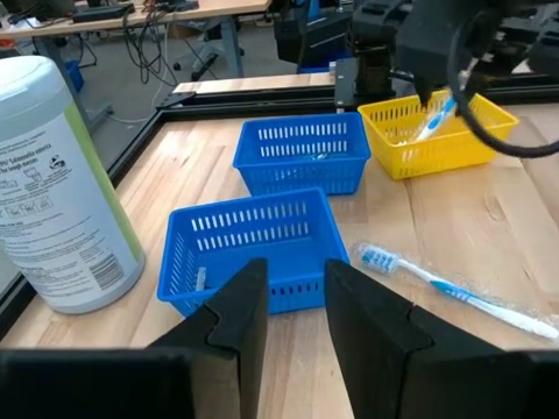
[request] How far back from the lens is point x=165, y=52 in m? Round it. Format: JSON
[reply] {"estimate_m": 3.49}
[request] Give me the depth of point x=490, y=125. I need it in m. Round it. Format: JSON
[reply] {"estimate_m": 0.47}
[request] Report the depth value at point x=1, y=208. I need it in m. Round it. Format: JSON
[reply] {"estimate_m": 0.27}
